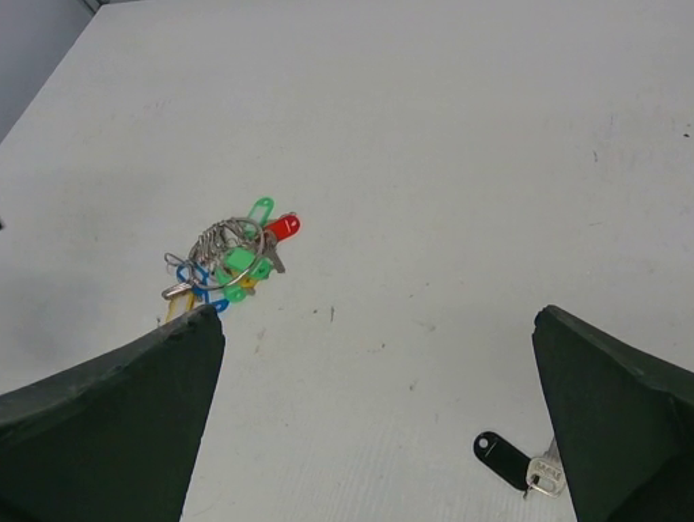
pixel (x=370, y=473) camera depth (centimeters)	38.2
lens-to-pixel (x=10, y=411) distance (centimeters)	7.9
pixel (x=10, y=411) ↔ pixel (x=587, y=378) distance (centimeters)	10.4
Distance (pixel (x=399, y=379), pixel (x=466, y=418)) (centimeters)	5.9
